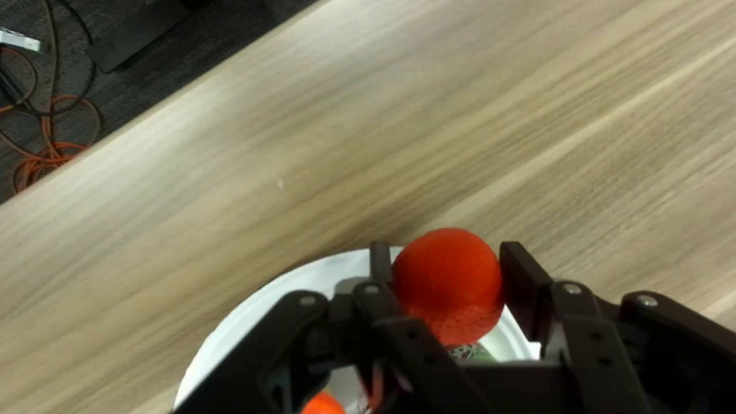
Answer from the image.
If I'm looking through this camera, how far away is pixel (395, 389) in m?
0.09 metres
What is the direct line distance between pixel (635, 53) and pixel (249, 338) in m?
0.24 metres
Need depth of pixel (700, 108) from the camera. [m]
0.24 metres
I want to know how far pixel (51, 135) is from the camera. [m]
1.13 metres
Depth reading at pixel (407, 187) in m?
0.22 metres
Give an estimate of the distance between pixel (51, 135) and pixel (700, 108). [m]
1.37 metres
